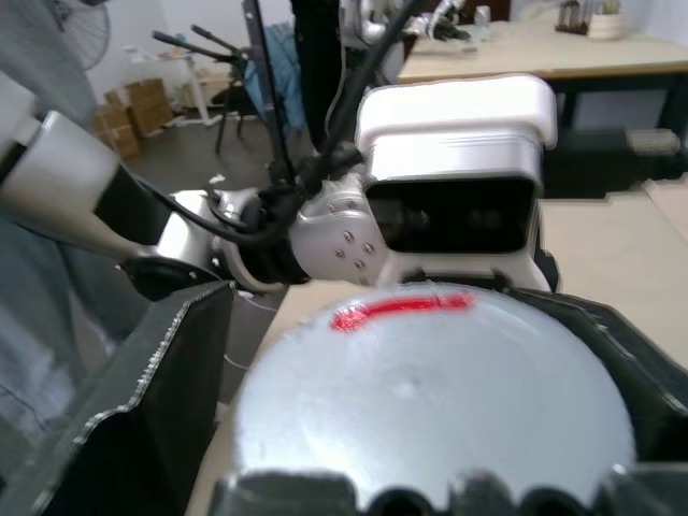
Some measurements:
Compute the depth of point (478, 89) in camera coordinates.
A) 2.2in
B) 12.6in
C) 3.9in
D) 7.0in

C

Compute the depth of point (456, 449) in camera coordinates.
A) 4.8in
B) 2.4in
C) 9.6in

B

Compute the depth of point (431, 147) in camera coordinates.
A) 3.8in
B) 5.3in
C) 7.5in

A

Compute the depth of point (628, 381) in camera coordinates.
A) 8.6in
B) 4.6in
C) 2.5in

C

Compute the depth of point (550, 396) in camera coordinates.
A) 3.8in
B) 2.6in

B

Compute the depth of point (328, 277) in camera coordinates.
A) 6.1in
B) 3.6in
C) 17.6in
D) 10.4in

D

